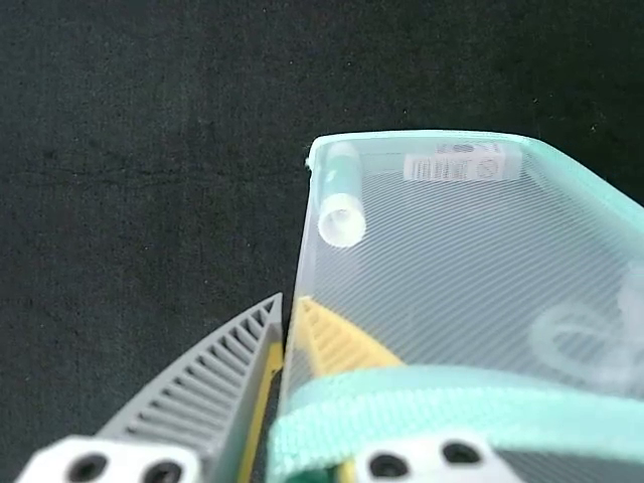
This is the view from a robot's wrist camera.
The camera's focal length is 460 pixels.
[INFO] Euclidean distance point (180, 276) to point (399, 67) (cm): 15.8
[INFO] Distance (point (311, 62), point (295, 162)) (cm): 5.1
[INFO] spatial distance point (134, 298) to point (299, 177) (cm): 11.1
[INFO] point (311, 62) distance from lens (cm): 23.6
